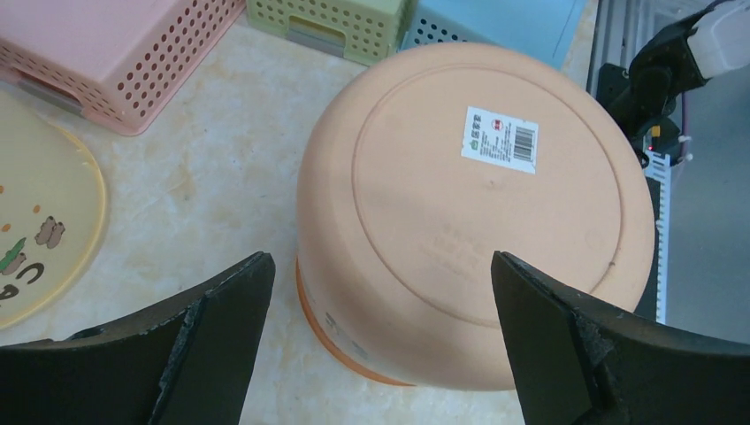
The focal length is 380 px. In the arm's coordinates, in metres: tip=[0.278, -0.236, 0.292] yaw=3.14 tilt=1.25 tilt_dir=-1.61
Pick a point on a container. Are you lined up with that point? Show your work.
Container: pixel (470, 161)
Going straight down, the gripper lands at: (375, 278)
Gap right in the image ≈ 0.051 m
Gap up in the image ≈ 0.065 m
Image right, in the arm's axes = (cos(yaw), sin(yaw)) = (cos(3.14), sin(3.14)) = (-1.000, 0.002)
Image up, in the arm's axes = (-sin(yaw), cos(yaw)) = (-0.002, -1.000)
Move = gap right × image right + gap up × image up = 0.051 × (-1.000, 0.002) + 0.065 × (-0.002, -1.000) = (-0.051, -0.065) m
Goal = tip + move = (0.278, -0.236) + (-0.051, -0.065) = (0.227, -0.301) m
Length of the move = √((-0.051)² + (-0.065)²) = 0.083 m
Lined up (within 0.02 m)? 0.083 ≥ 0.02, so no
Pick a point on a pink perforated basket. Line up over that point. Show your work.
Pink perforated basket: pixel (108, 53)
Going straight down, the gripper lands at: (375, 278)
Gap right in the image ≈ -0.260 m
Gap up in the image ≈ 0.254 m
Image right, in the arm's axes = (cos(yaw), sin(yaw)) = (cos(3.14), sin(3.14)) = (-1.000, 0.002)
Image up, in the arm's axes = (-sin(yaw), cos(yaw)) = (-0.002, -1.000)
Move = gap right × image right + gap up × image up = -0.260 × (-1.000, 0.002) + 0.254 × (-0.002, -1.000) = (0.259, -0.255) m
Goal = tip + move = (0.278, -0.236) + (0.259, -0.255) = (0.537, -0.491) m
Length of the move = √(0.259² + (-0.255)²) = 0.363 m
Lined up to begin with (within 0.02 m)? 0.363 ≥ 0.02, so no
